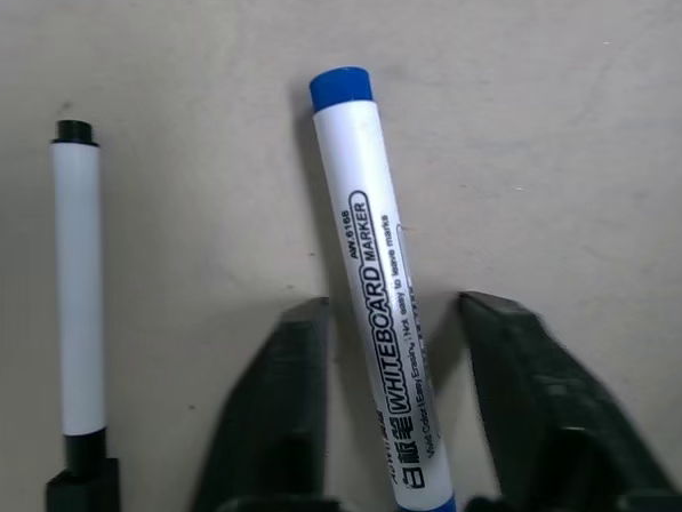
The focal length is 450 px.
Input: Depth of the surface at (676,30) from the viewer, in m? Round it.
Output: Somewhere near 0.10 m.
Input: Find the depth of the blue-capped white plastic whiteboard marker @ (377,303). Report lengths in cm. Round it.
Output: The blue-capped white plastic whiteboard marker @ (377,303) sits about 10 cm away.
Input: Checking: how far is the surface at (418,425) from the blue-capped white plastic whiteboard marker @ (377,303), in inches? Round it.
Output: 1 in or so.
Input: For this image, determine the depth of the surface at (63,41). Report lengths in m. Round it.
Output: I'd estimate 0.10 m.
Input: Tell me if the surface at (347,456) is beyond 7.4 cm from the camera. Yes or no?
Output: Yes
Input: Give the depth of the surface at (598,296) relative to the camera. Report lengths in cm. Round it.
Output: It's roughly 11 cm from the lens.
